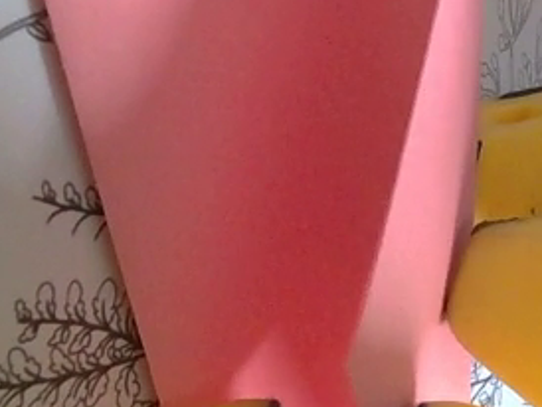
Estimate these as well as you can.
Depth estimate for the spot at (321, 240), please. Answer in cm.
Maybe 9.0 cm.
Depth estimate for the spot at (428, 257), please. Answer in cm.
Maybe 9.6 cm.
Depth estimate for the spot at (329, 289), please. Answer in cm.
Maybe 9.1 cm.
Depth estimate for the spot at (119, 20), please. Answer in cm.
Maybe 7.9 cm.
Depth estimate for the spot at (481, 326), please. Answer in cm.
Maybe 9.4 cm.
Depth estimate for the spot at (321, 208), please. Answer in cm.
Maybe 8.9 cm.
